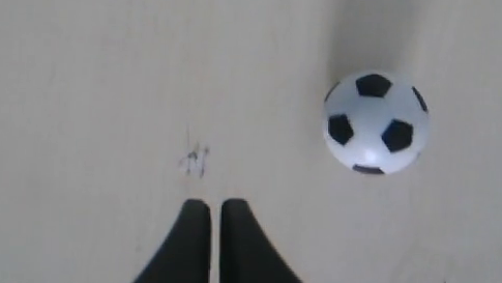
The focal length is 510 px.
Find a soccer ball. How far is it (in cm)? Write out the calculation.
Position in the image: (375, 113)
Edge pixels: (323, 122), (427, 122)
Apparent size = 427 − 323 = 104 px
Real size ≈ 3.3 cm
Distance = focal length × real size / apparent size = 510 × 3.3 / 104 = 16.2 cm
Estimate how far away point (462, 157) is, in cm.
20.4
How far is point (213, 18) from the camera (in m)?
0.183
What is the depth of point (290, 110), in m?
0.191
